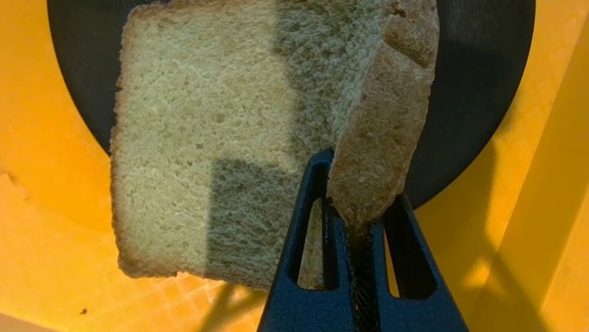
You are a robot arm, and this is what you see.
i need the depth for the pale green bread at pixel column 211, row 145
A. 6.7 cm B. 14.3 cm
B
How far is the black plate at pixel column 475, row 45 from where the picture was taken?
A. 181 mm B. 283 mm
A
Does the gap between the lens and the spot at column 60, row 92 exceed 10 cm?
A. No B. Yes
B
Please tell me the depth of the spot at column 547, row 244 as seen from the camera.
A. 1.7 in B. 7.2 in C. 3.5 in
B
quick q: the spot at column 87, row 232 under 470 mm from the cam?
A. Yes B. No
A
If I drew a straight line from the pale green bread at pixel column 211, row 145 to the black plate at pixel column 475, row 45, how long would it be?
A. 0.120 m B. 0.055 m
A
